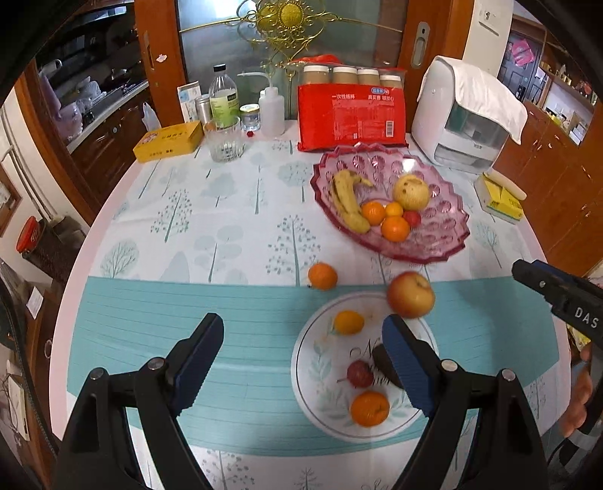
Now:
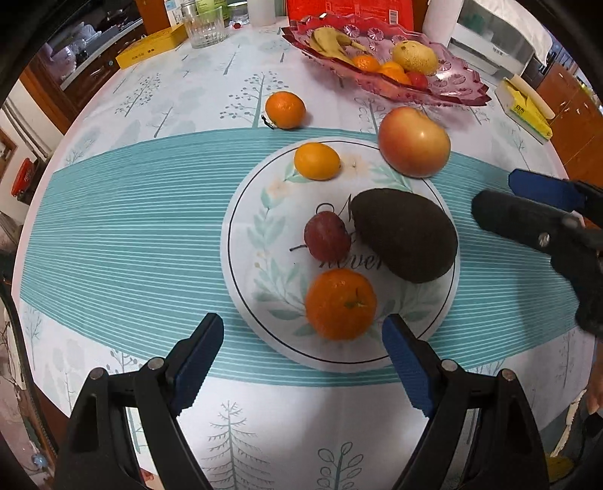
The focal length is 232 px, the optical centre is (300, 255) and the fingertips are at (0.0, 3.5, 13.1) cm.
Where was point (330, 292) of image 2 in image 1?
[363, 404]
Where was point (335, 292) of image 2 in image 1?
[368, 406]
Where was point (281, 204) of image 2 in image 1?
[327, 351]
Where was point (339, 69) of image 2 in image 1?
[358, 236]
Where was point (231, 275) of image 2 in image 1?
[302, 399]
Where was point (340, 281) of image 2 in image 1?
[368, 398]
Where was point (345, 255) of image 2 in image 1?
[370, 383]
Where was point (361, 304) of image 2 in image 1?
[382, 409]
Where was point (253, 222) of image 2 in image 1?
[311, 366]
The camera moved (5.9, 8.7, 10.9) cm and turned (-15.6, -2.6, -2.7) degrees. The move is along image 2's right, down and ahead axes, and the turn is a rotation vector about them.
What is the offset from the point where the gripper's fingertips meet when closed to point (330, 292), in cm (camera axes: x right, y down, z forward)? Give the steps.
Match in image 1: (363, 404)
Lens distortion: too large to triangulate
Depth by eye ≈ 13.1 cm
Right of the camera = (x − centre x) × depth ÷ focal length = (330 − 300) × 13.1 ÷ 232 = 1.7 cm
Down from the camera = (y − centre y) × depth ÷ focal length = (292 − 255) × 13.1 ÷ 232 = 2.1 cm
Offset = (right, down, depth) − fingertips = (1.7, 2.1, 13.1) − (0.0, 3.5, 13.1) = (1.7, -1.4, 0.0) cm
If I closed now, would that point be between the fingertips? maybe
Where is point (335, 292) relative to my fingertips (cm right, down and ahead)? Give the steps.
Match in image 1: (368, 406)
Lens distortion: too large to triangulate
Depth by eye ≈ 12.9 cm
Right of the camera = (x − centre x) × depth ÷ focal length = (335 − 300) × 12.9 ÷ 232 = 1.9 cm
Down from the camera = (y − centre y) × depth ÷ focal length = (292 − 255) × 12.9 ÷ 232 = 2.1 cm
Offset = (right, down, depth) − fingertips = (1.9, 2.1, 12.9) − (0.0, 3.5, 13.1) = (1.9, -1.4, -0.2) cm
If I closed now, would that point be between the fingertips? maybe
